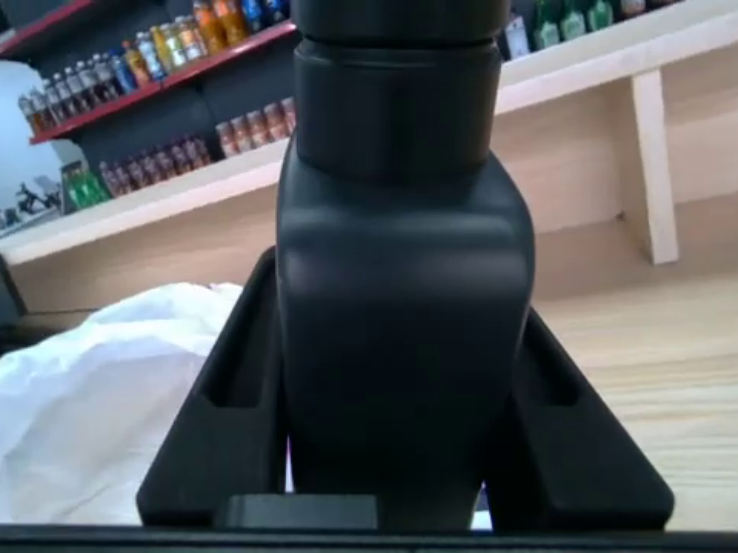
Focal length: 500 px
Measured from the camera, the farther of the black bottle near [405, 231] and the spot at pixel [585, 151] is the spot at pixel [585, 151].
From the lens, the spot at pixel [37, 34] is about 185.2 centimeters away.
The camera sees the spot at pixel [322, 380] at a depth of 7.5 centimeters.
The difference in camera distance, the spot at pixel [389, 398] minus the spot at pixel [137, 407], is -38.9 centimeters.
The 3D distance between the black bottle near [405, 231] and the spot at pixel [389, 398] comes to 2.7 centimeters.
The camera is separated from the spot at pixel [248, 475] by 6.7 centimeters.
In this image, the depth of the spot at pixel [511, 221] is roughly 6.9 centimeters.
